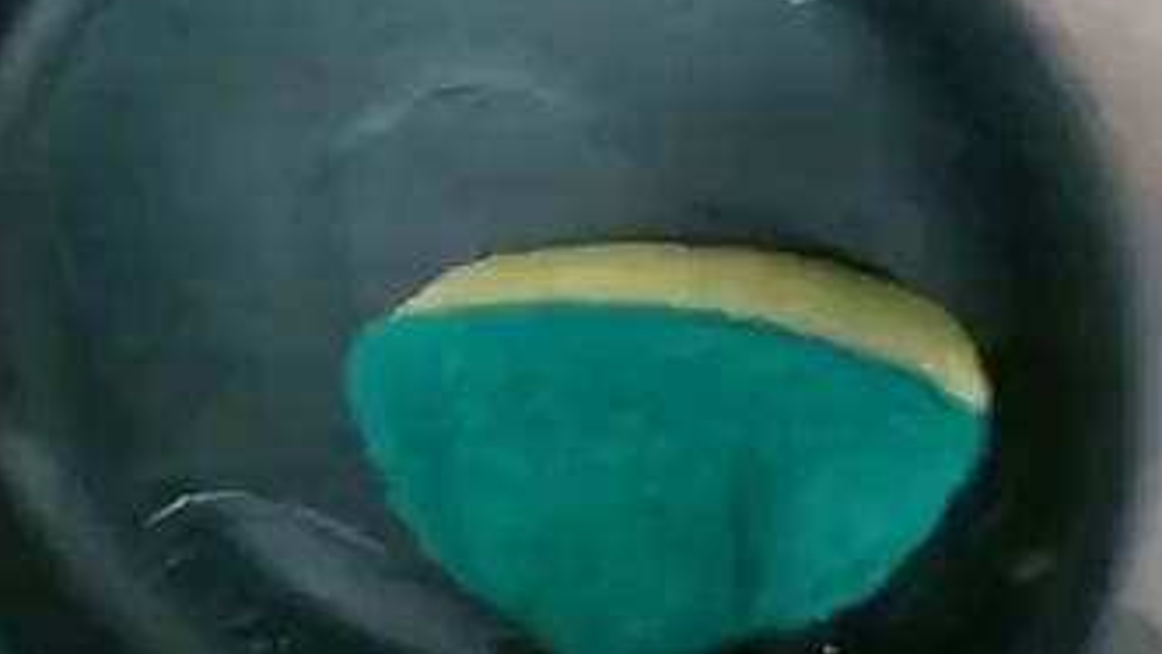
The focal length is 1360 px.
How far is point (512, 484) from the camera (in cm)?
13.8
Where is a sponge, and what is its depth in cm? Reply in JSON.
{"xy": [670, 452], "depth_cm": 13.8}
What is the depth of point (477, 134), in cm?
16.8
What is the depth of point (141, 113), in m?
0.171
